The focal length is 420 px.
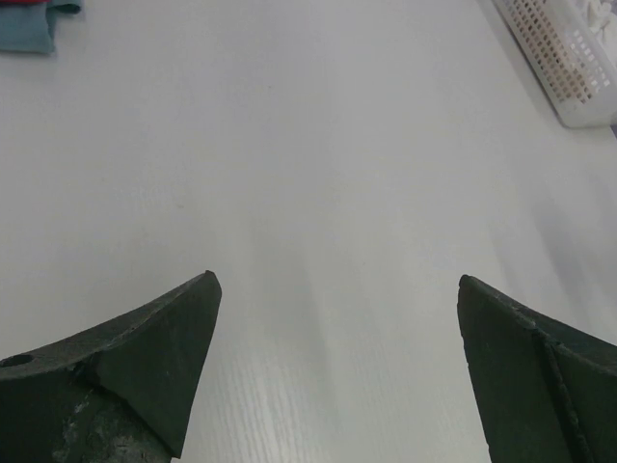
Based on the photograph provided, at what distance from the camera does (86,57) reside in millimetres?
322

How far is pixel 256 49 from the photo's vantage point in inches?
15.69

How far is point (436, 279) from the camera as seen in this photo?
1.252 ft

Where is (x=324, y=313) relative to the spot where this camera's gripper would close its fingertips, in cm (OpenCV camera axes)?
(0.3, 4.5, 17.3)

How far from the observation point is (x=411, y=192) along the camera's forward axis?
1.351 ft

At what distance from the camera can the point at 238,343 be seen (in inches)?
11.28

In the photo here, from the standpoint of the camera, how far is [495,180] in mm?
481

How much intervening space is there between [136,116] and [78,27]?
84 mm

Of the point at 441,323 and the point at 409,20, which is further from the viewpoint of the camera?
the point at 409,20

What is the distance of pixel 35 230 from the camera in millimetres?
263

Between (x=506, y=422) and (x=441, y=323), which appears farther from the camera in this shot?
(x=441, y=323)

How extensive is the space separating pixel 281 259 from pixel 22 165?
0.584 feet

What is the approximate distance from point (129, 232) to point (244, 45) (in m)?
0.213

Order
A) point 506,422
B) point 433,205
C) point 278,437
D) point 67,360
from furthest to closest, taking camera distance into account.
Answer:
point 433,205 → point 278,437 → point 506,422 → point 67,360

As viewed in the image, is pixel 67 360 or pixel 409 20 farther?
pixel 409 20

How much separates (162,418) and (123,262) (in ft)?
0.635

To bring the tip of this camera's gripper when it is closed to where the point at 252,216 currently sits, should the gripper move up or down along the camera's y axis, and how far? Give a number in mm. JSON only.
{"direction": "up", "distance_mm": 30}

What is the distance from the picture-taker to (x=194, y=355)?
12.6 cm

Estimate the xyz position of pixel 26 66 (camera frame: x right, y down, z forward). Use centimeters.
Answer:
(-19.4, -11.4, 30.1)

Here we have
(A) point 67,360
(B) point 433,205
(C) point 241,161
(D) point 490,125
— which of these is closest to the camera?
(A) point 67,360

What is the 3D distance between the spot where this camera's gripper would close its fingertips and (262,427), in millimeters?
170

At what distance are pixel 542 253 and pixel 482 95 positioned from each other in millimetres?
225

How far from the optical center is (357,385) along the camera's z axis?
1.019 ft

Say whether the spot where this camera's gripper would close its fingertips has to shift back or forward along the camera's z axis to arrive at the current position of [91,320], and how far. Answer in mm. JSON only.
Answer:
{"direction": "forward", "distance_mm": 108}

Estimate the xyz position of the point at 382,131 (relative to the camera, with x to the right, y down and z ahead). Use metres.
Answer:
(0.077, -0.104, 0.429)

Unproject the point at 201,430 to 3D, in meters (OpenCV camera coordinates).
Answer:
(-0.065, 0.122, 0.258)

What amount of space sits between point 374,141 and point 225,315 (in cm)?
23.1
